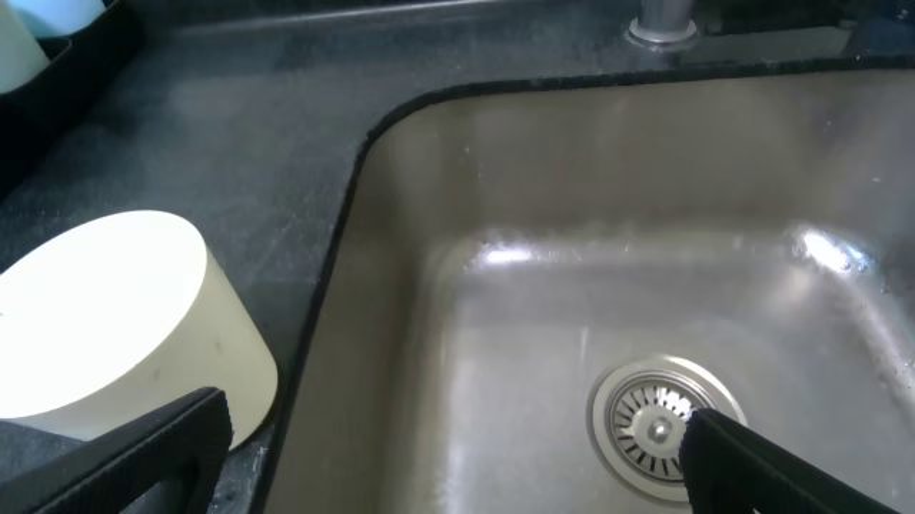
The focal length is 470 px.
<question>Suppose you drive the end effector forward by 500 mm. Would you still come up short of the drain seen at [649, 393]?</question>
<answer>No</answer>
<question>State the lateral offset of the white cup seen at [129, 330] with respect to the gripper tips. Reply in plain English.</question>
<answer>The left/right gap between the gripper fingers and the white cup seen at [129, 330] measures 99 mm to the left.</answer>
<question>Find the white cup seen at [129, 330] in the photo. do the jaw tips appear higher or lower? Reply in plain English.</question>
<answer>In the photo, the jaw tips appear lower than the white cup seen at [129, 330].</answer>
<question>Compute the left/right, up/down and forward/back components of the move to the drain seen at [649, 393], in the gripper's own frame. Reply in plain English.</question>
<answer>Using the gripper's own axes, the move from the fingertips to the drain seen at [649, 393] is 156 mm to the right, 206 mm down and 218 mm forward.</answer>
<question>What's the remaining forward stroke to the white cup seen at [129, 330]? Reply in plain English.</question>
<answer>Only counting the approach direction, the white cup seen at [129, 330] is forward of the fingertip plane by 38 mm.</answer>
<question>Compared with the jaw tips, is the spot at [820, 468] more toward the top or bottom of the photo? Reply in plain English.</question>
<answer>The spot at [820, 468] is closer to the bottom edge than the jaw tips.</answer>
